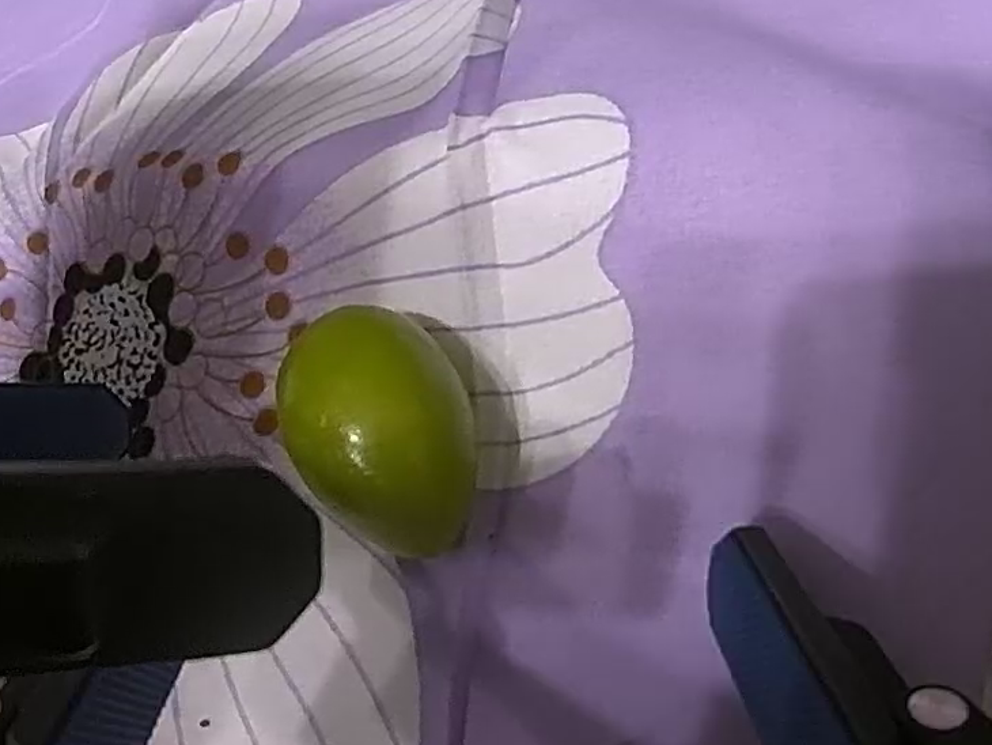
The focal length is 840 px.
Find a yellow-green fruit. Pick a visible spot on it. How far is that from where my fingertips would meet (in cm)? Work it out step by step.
Where the fingertips would meet: at (470, 553), depth ≈ 12.9 cm
Yellow-green fruit: at (373, 407), depth ≈ 13.4 cm
Forward = object depth − fingertip depth = 13.4 − 12.9 = 0.5 cm
Right of the fingertips ≈ -1.6 cm
Down from the fingertips ≈ -2.3 cm
Total distance = √(forward² + right² + down²) = √(0.5² + (-1.6)² + (-2.3)²) = 2.8 cm
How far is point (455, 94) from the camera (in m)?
0.165
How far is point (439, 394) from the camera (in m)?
0.135
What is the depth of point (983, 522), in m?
0.094
